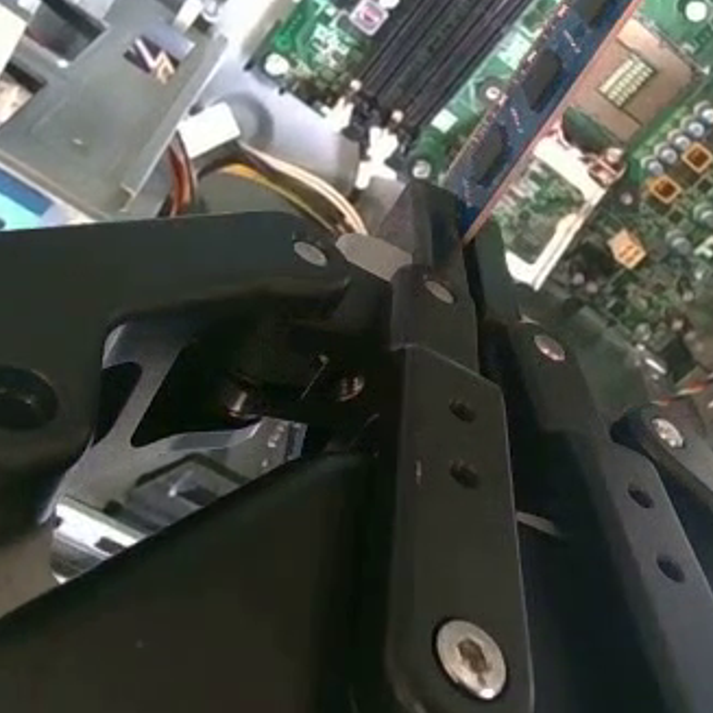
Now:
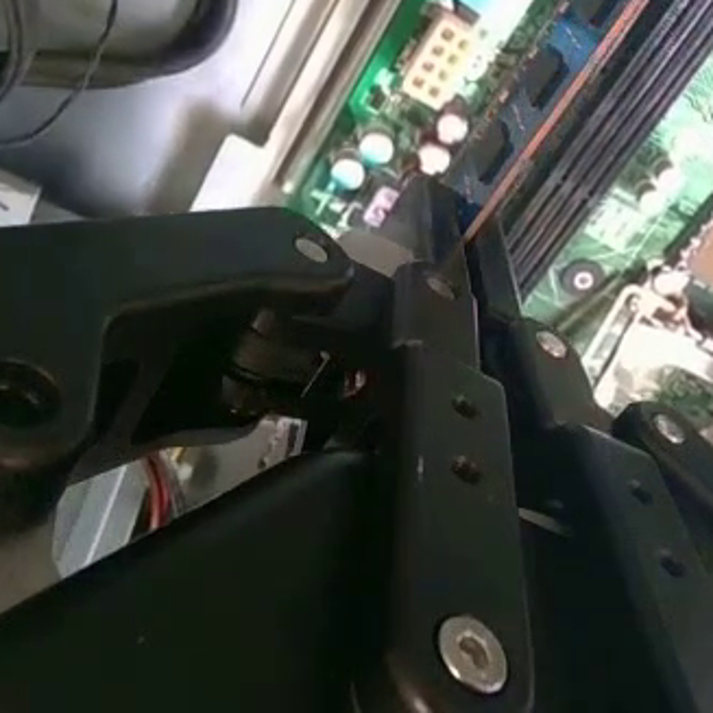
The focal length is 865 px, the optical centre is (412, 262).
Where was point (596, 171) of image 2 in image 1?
[508, 7]
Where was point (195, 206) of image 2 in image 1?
[230, 1]
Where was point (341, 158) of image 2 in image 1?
out of view
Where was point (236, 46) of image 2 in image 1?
out of view
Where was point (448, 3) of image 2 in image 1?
out of view
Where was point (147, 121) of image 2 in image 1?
out of view
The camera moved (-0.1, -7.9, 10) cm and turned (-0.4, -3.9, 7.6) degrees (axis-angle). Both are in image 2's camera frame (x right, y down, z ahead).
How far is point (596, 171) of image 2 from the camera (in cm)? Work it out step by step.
Match in image 1: (508, 7)
Lens distortion: small
With the camera's turn undone = (508, 7) rotated by (0.4, 3.9, -7.6) degrees = (533, -16)
Shift in y = -16 − 171 = -187 px
Pixels from centre = -16 − 262 = -278 px
Depth = (focal length × move down − pixels from centre × move ahead) ÷ shift = (865 × (-7.9) − (-278) × 10) ÷ (-187) = (-6833.5 − (-2780)) ÷ (-187) = -4053.5 ÷ (-187) = 21.7 cm
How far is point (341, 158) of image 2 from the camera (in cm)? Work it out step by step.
Match in image 1: out of view, so can't triangulate
Estimated depth ≈ 21.0 cm
